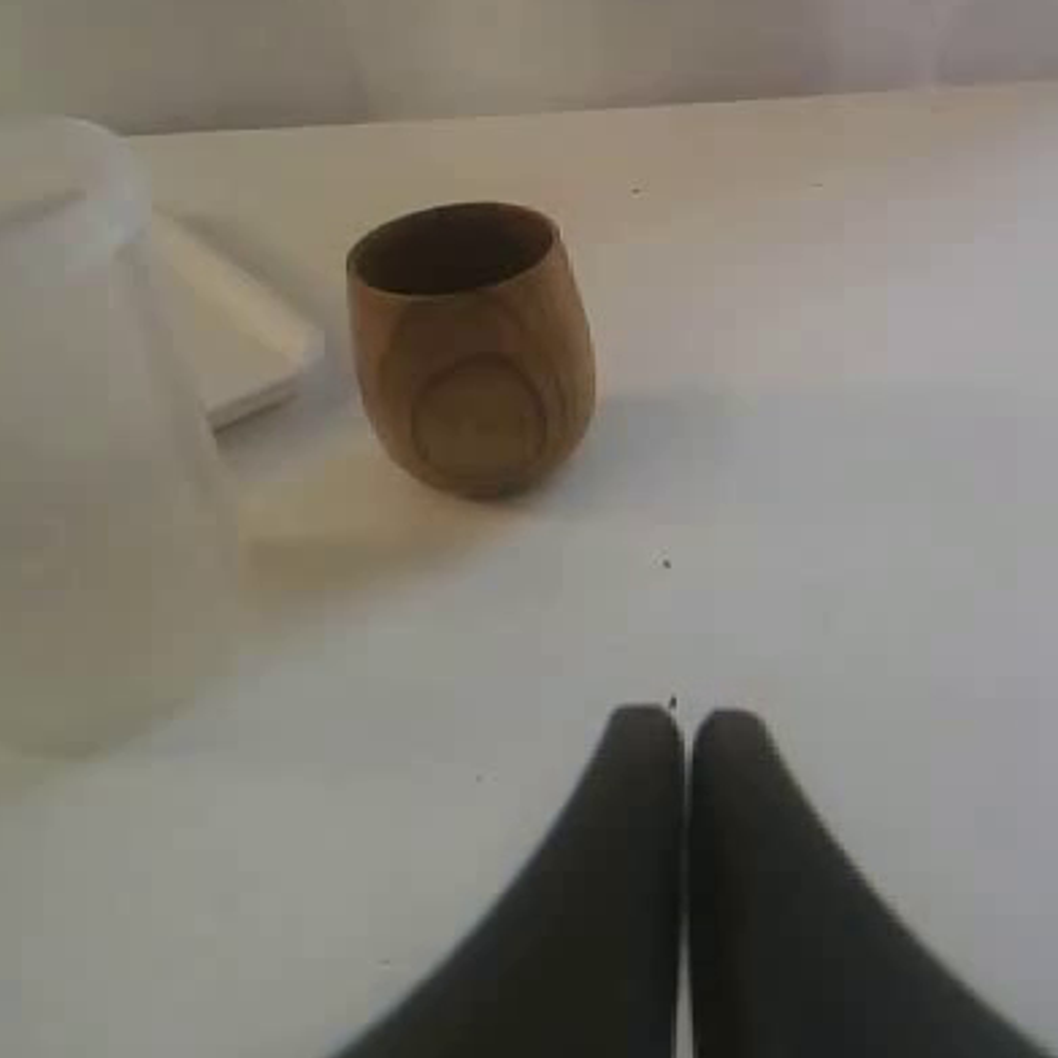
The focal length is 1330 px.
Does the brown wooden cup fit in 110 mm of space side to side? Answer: yes
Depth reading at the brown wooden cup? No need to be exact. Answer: 420 mm
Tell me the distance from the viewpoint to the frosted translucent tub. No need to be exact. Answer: 317 mm
